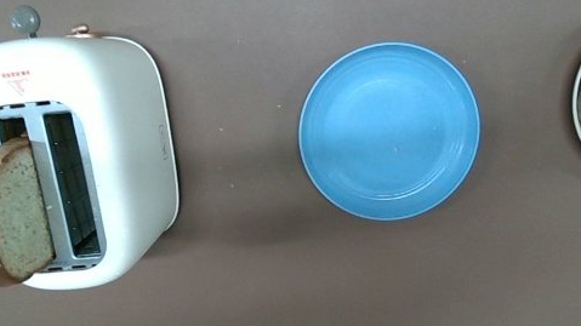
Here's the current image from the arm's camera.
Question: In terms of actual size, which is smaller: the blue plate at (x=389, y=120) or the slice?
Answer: slice

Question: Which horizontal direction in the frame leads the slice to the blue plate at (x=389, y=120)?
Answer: right

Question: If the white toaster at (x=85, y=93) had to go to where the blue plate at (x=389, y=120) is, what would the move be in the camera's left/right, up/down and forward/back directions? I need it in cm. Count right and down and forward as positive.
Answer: 28.0, 0.8, 14.9

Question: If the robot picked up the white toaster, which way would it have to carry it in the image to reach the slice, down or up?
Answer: down

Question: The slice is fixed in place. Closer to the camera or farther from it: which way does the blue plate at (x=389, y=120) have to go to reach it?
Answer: closer

